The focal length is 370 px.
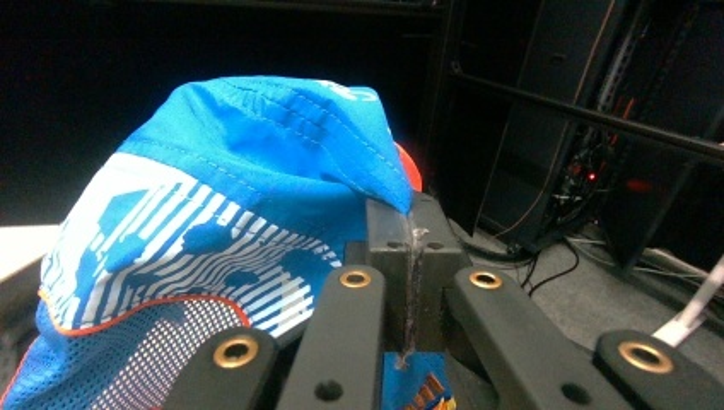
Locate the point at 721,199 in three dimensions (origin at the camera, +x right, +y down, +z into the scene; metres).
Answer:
(1.381, -0.027, 1.410)

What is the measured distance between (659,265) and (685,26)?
1022 millimetres

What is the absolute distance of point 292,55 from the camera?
997 millimetres

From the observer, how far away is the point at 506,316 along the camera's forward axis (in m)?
0.063

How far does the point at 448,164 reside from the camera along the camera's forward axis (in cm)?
166.7

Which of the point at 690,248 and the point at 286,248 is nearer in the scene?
the point at 286,248

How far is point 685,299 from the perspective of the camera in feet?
5.174

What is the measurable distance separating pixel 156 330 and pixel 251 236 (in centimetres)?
3.9

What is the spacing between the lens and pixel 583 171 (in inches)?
70.47

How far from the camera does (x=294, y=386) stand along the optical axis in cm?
5.1

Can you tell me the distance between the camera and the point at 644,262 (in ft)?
5.675

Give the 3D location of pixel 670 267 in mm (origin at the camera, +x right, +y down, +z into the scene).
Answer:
(1408, 278, 1670)

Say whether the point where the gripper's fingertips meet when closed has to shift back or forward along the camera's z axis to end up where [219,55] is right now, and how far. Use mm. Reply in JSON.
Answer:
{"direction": "forward", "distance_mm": 770}

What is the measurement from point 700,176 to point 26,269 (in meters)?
1.938

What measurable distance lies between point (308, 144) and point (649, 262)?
6.959 ft

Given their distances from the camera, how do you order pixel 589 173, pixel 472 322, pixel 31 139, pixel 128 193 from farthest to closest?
pixel 589 173, pixel 31 139, pixel 128 193, pixel 472 322

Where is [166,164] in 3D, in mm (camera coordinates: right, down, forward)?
(-49, -11, 94)

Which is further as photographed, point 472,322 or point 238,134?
point 238,134

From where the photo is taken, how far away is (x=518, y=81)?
1.389 metres

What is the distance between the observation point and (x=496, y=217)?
1671 millimetres

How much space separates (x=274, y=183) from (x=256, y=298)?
0.131 ft

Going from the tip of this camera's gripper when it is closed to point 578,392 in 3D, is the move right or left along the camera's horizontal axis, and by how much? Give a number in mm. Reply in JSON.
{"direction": "right", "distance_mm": 20}

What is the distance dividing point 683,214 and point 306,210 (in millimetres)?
1961

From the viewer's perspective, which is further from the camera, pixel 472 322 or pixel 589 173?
pixel 589 173

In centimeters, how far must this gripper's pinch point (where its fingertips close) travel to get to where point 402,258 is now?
2.8

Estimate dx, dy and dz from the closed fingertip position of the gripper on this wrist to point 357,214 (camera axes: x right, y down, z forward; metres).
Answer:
(-0.010, -0.005, 0.015)

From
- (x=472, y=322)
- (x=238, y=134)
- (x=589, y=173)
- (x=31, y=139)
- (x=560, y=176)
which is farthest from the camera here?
(x=589, y=173)
